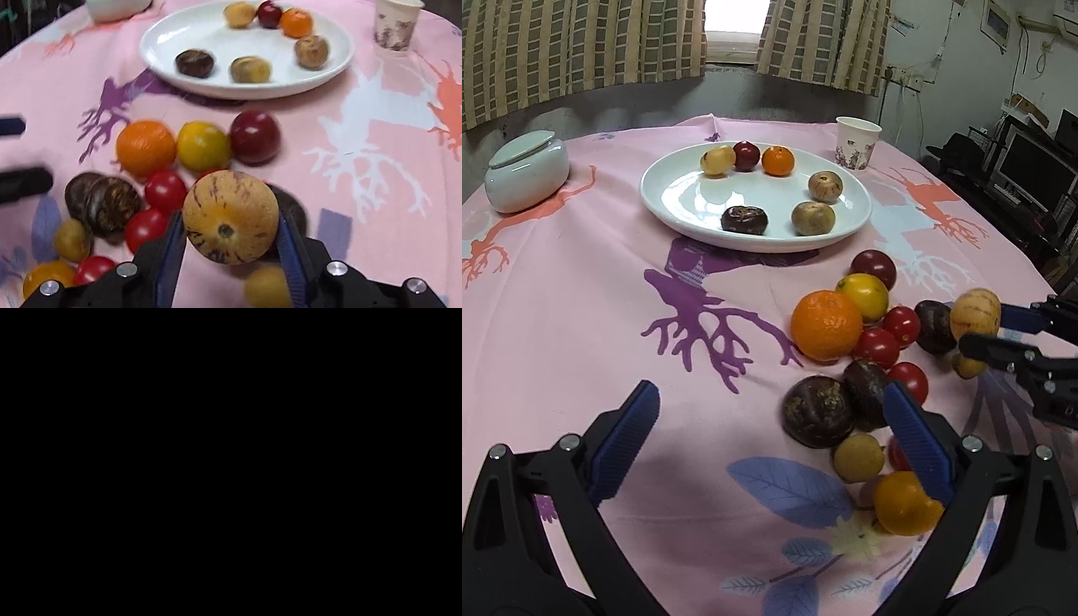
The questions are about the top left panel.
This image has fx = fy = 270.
What's the grasp width for the yellow purple-streaked melon located at (x=231, y=217) (millimetres)?

40 millimeters

Estimate the distance from the camera to the yellow purple-streaked melon located at (x=231, y=217). Use millimetres.

102 millimeters

